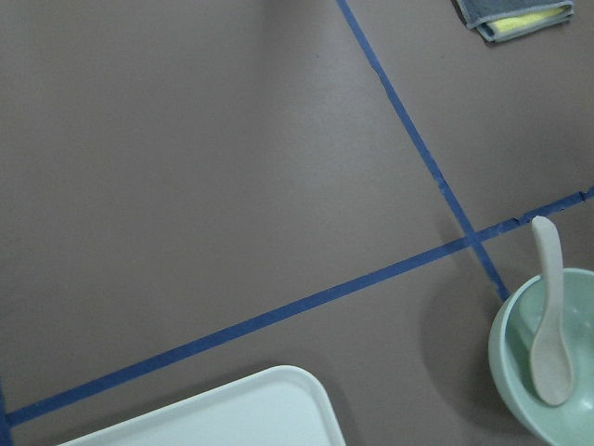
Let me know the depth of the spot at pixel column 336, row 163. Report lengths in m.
0.397
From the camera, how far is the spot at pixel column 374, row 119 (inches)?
16.4
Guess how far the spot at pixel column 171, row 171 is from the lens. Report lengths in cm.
37.9
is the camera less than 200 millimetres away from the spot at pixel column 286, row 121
No.
